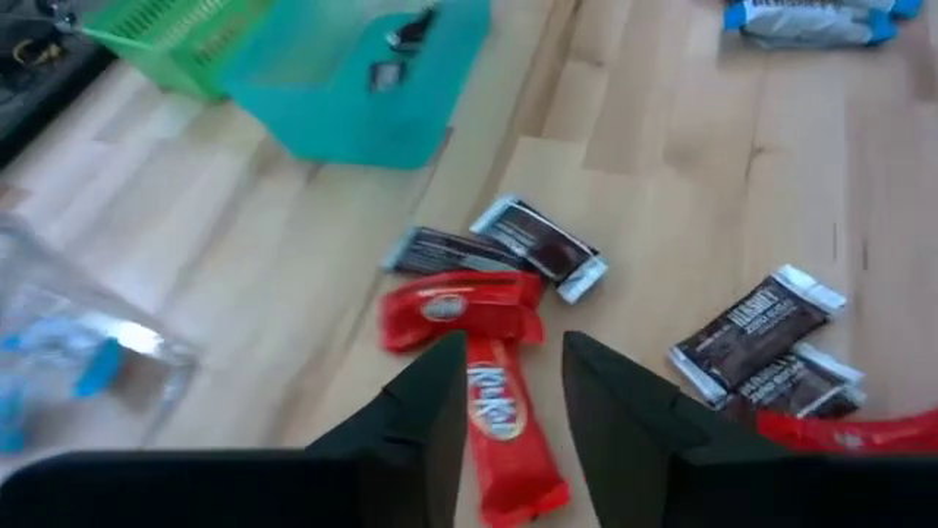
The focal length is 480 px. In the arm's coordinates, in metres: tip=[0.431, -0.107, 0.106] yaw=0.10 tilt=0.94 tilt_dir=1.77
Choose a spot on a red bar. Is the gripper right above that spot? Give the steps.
Red bar: pixel (491, 387)
Where the gripper would land: (531, 447)
Error right in the picture ≈ -0.016 m
Error up in the picture ≈ 0.025 m
Picture right, in the arm's axes = (cos(yaw), sin(yaw)) = (cos(0.10), sin(0.10)) = (0.995, 0.100)
Picture up, in the arm's axes = (-sin(yaw), cos(yaw)) = (-0.100, 0.995)
Move = error right × picture right + error up × picture up = -0.016 × (0.995, 0.100) + 0.025 × (-0.100, 0.995) = (-0.018, 0.023) m
Target = tip + move = (0.431, -0.107) + (-0.018, 0.023) = (0.413, -0.084) m
Distance to move = √((-0.018)² + 0.023²) = 0.029 m
Lined up (within 0.02 m)? 0.029 ≥ 0.02, so no
